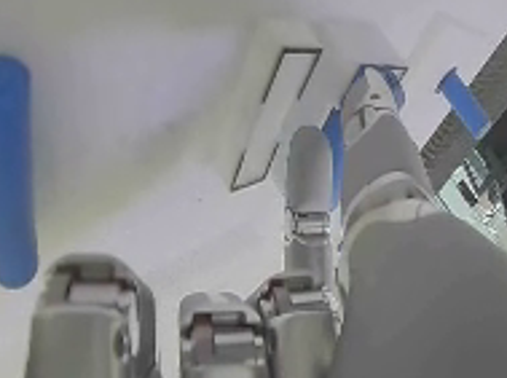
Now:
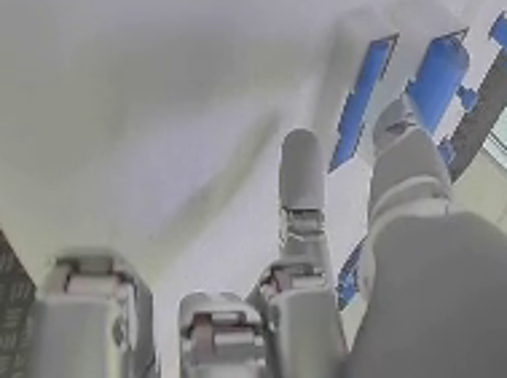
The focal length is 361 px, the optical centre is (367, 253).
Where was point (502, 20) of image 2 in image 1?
[454, 76]
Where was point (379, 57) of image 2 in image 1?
[296, 70]
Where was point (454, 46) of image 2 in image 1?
[389, 82]
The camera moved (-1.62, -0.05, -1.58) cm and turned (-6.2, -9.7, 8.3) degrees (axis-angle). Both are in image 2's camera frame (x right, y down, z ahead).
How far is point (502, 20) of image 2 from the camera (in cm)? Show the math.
In image 1: (454, 76)
Lens distortion: too large to triangulate
Depth ≈ 22.9 cm
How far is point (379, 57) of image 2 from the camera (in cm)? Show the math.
In image 1: (296, 70)
Lens distortion: too large to triangulate
Depth ≈ 12.4 cm
